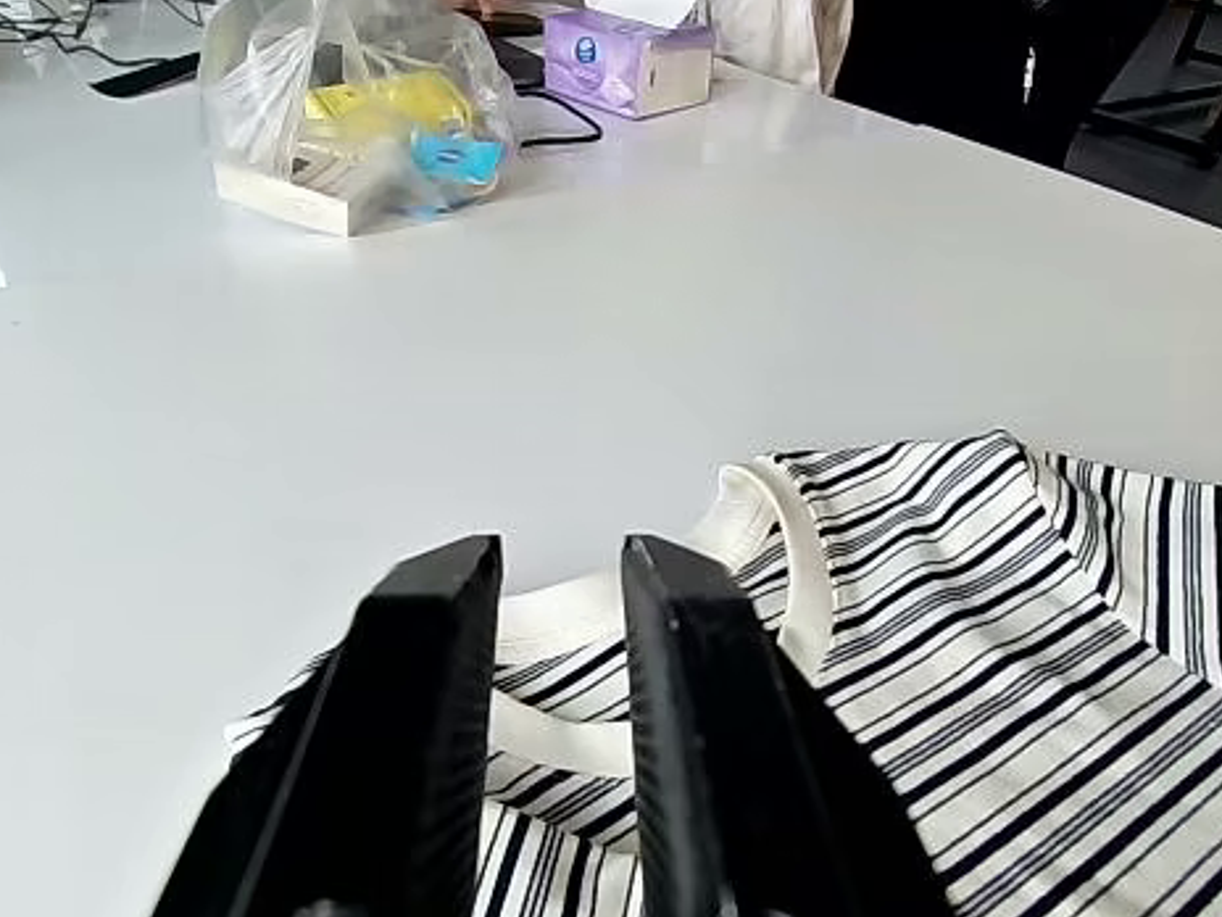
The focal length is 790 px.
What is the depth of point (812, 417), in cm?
35.6
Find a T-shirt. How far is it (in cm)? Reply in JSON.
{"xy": [1149, 757], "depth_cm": 22.8}
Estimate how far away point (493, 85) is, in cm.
56.9
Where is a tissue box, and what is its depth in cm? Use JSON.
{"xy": [628, 69], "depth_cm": 67.1}
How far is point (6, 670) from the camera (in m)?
0.239
